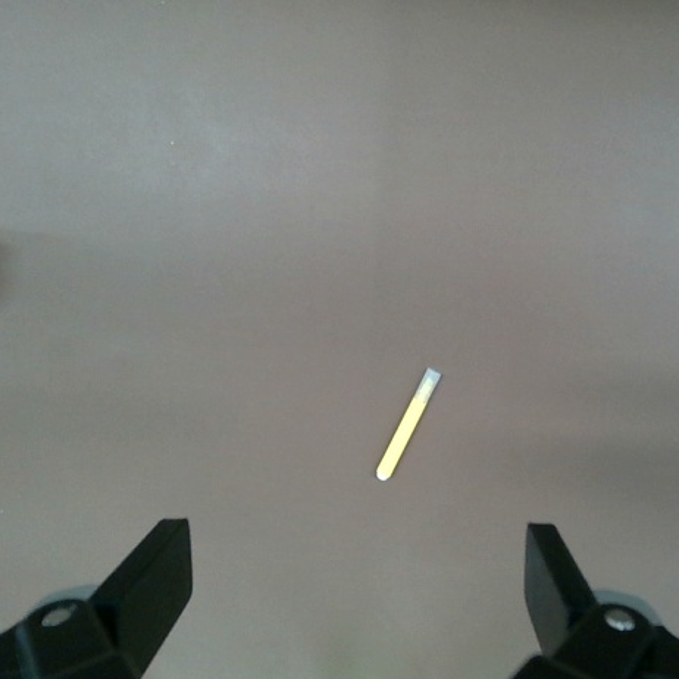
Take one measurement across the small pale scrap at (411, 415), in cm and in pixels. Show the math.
Physical size ≈ 13.4 cm
Opposite edges: (380, 480), (434, 370)
Size in pixels = sqrt((434 - 380)^2 + (480 - 370)^2) = 123 px
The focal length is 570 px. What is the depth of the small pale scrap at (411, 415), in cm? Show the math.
Distance from the camera = focal length * physical size / size in pixels = 570 * 13.4 / 123 = 62.1 cm
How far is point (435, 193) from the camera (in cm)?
56.9
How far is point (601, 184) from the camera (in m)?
0.559
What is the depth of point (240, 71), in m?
0.561
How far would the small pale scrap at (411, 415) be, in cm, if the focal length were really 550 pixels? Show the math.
Distance from the camera = focal length * physical size / size in pixels = 550 * 13.4 / 123 = 59.9 cm
